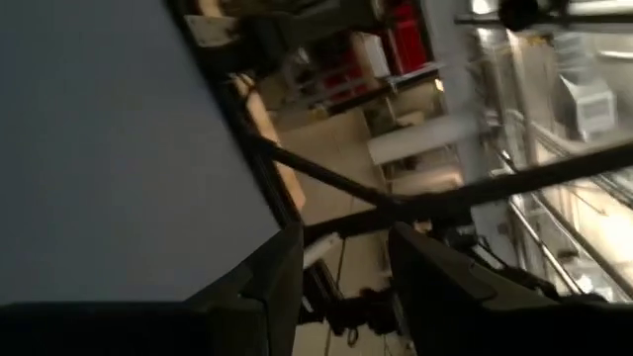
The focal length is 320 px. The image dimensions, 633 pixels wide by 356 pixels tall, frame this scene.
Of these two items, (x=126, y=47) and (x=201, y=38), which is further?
(x=201, y=38)

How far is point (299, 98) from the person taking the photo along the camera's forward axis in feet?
10.316

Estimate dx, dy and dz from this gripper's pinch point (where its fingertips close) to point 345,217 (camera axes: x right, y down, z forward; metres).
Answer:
(0.044, 0.053, 0.533)

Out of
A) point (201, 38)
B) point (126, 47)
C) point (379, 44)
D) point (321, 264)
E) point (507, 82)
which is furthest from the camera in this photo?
point (507, 82)

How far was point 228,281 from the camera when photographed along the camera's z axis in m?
0.064

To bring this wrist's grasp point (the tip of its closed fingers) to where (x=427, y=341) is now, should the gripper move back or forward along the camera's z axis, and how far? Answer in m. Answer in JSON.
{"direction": "back", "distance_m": 0.034}

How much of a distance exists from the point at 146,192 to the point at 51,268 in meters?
0.123

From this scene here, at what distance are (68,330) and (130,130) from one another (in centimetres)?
38.3

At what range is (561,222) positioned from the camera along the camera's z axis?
4.418 m

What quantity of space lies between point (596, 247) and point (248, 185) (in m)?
5.111

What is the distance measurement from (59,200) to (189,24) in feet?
1.176

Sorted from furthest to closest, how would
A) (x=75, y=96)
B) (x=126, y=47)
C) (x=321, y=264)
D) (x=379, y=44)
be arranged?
(x=379, y=44) > (x=321, y=264) > (x=126, y=47) > (x=75, y=96)

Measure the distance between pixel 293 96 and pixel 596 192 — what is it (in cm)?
392.3

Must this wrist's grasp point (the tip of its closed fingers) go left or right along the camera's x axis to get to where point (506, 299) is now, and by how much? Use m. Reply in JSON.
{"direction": "right", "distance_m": 0.024}

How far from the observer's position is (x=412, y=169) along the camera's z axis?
5341 mm

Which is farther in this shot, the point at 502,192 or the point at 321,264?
the point at 321,264

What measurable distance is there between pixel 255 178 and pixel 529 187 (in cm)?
48.0

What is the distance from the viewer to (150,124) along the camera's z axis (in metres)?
0.395

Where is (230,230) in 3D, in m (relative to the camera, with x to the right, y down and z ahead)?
(-0.132, 0.075, 0.484)

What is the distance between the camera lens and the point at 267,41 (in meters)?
0.486

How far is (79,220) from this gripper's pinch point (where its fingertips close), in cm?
28.2

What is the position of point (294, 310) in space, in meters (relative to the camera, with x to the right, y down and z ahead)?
(-0.007, 0.035, 0.086)

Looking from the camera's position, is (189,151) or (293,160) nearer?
(189,151)

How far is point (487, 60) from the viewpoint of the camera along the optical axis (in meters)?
4.673

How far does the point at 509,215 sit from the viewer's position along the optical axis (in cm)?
492.2

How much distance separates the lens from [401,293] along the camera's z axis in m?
0.091

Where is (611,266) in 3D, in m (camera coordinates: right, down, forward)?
(3.542, 1.031, 3.827)
